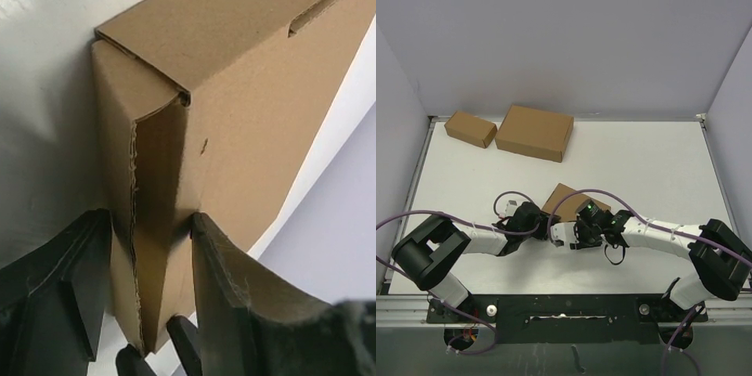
The side of the gripper that the box at (266,69) is on is the right.
The estimated depth of the box at (266,69) from the camera is 12 cm.
